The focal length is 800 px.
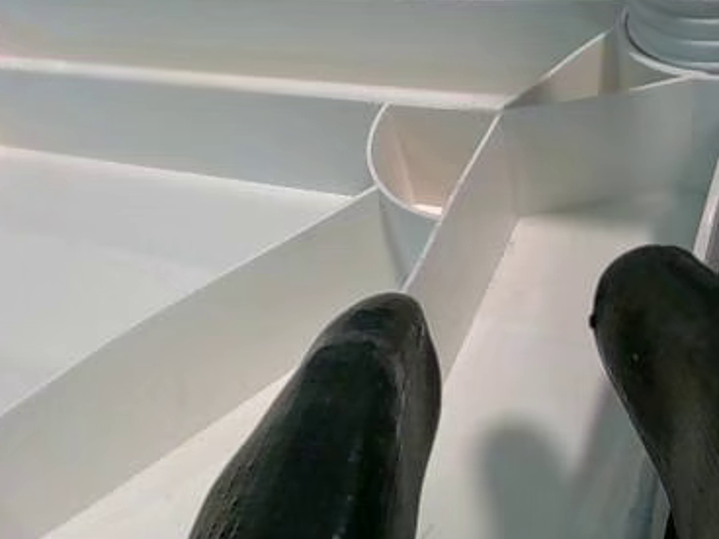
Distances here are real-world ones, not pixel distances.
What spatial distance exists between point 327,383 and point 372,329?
1.3 cm

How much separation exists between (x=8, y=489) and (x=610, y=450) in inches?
4.36

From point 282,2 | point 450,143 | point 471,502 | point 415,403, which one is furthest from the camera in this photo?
point 282,2

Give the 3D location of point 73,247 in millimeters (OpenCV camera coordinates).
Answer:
(-78, -6, 227)

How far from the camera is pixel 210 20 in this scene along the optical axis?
249 millimetres

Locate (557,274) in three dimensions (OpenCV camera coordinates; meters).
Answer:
(0.044, 0.001, 0.172)

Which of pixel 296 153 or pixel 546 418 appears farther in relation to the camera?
pixel 296 153

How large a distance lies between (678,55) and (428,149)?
0.061m

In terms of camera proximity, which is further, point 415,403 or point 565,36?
point 565,36

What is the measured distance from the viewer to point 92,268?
0.716ft

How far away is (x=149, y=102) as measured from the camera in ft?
0.752

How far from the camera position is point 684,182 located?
0.571ft

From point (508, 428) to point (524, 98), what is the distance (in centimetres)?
7.4

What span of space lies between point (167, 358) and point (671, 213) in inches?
4.43

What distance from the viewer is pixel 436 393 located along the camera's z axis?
0.097 metres

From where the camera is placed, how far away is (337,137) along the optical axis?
0.663ft

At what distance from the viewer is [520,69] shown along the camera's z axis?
8.18 inches

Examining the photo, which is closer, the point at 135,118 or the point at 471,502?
the point at 471,502

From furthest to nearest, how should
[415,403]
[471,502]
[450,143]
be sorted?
[450,143]
[471,502]
[415,403]

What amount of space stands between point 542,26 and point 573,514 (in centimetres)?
12.2

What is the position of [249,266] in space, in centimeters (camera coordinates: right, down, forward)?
(-2.2, -0.1, 16.4)

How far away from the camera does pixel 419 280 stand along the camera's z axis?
0.491ft

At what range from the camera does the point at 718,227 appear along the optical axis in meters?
0.150
